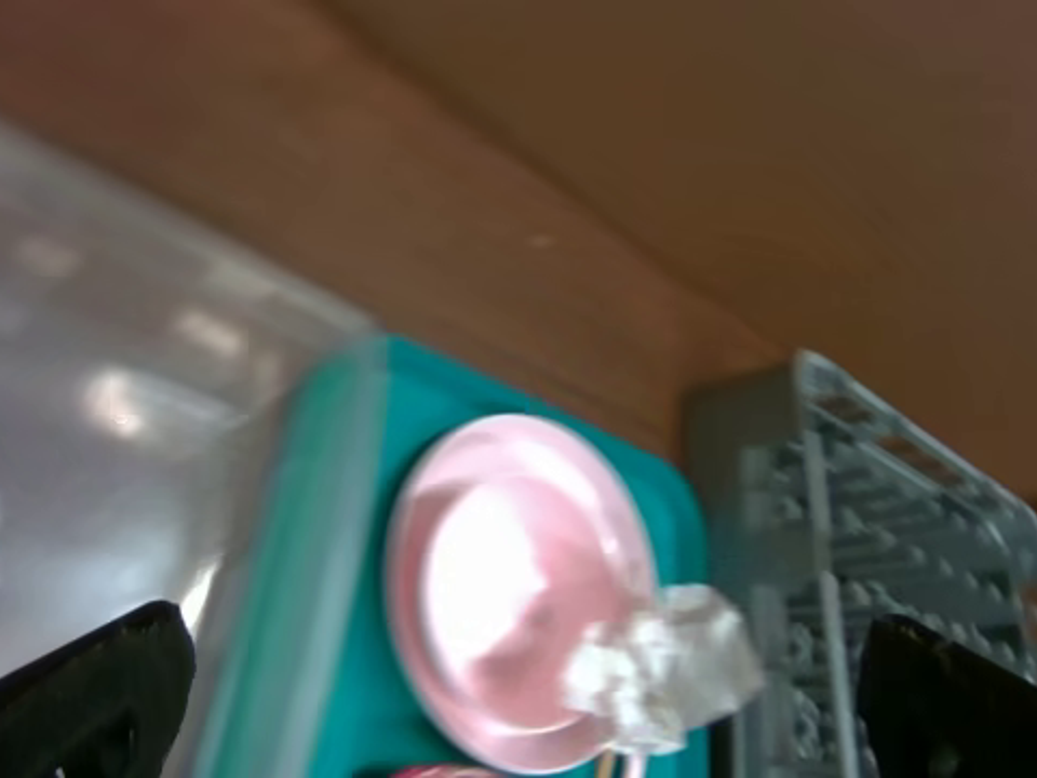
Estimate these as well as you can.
The white napkin at [662, 673] appears at a camera distance of 33.9 centimeters.
Edge to edge, the white napkin at [662, 673] spans 8.5 centimeters.
Looking at the pale pink plate at [517, 552] and the teal tray at [374, 735], the one further back is the pale pink plate.
